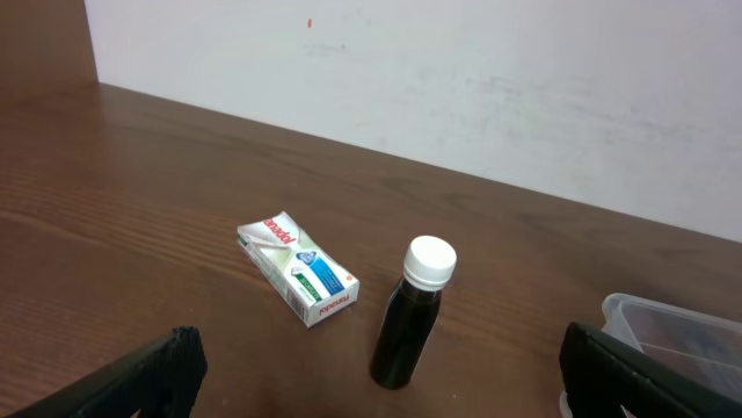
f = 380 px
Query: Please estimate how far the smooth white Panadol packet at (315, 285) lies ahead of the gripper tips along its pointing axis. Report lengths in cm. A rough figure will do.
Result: roughly 17 centimetres
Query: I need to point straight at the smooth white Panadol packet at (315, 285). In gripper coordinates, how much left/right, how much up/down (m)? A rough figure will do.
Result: 0.04 metres left, then 0.11 metres down
